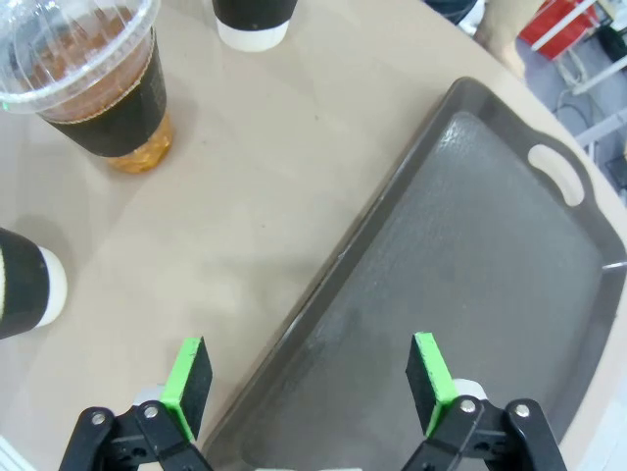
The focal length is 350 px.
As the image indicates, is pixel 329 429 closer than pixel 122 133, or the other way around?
pixel 122 133

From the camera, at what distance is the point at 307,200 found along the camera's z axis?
10.20 inches

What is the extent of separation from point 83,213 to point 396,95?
0.272 m

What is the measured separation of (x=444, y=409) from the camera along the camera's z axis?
0.308 feet

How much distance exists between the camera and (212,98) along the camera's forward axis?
0.840ft

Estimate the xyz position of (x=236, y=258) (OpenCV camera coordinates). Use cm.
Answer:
(-5.5, 1.0, 24.5)

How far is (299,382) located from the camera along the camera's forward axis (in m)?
0.240

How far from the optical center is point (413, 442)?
0.249 m

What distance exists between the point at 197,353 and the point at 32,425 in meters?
0.233

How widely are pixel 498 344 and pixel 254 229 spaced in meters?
0.225

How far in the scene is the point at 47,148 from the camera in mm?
228

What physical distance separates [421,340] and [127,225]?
0.700ft

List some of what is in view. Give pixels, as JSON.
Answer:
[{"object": "clear cup", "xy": [93, 79]}]

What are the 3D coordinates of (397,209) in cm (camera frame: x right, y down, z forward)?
(6.4, -2.7, 26.8)

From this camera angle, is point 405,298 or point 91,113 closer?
point 91,113

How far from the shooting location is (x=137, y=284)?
9.08 inches

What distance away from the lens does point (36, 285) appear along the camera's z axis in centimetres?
17.3

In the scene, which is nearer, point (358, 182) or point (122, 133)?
point (122, 133)
